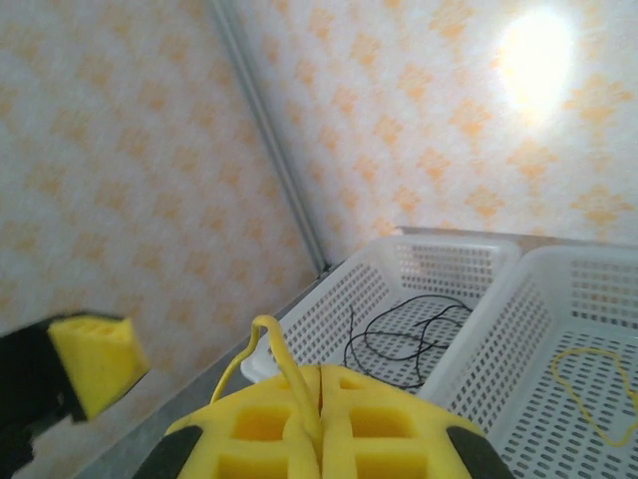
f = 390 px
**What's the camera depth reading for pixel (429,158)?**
594 mm

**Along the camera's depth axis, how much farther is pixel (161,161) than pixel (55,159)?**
103 mm

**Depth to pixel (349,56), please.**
603 mm

